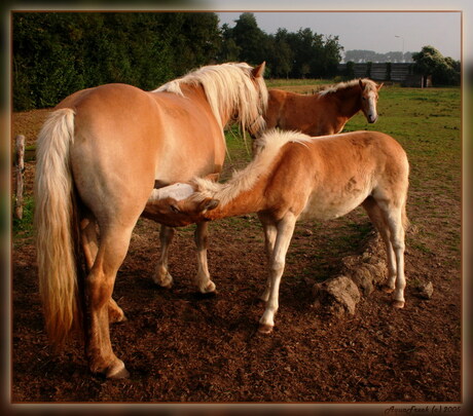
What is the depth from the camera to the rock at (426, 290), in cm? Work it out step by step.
Opposite edges: (427, 281), (427, 299)
True size across the line of sight ≈ 20.1 cm
Apparent size = 299 - 281 = 18 px
Focal length ≈ 430 px
Distance = focal length * true size / apparent size = 430 * 20.1 / 18 = 480.2 cm
